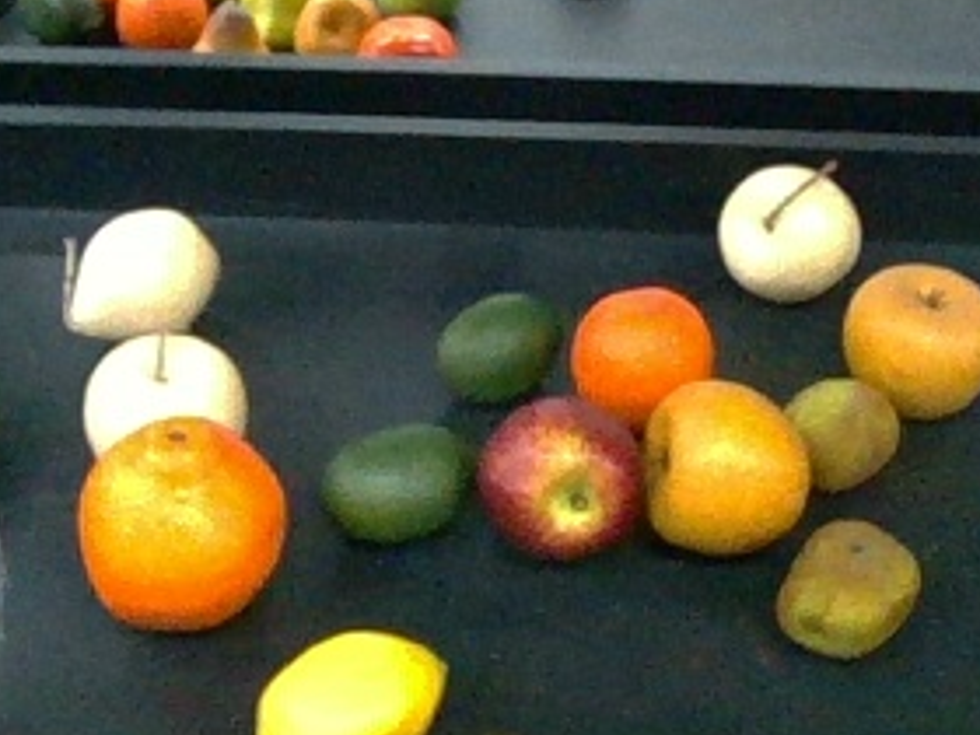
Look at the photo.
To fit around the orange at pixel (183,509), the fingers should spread 3.7 inches.
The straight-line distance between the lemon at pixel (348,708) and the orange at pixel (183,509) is 4.8 inches.
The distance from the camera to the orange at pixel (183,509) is 24.8 inches.
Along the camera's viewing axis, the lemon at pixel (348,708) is 22.6 inches out.
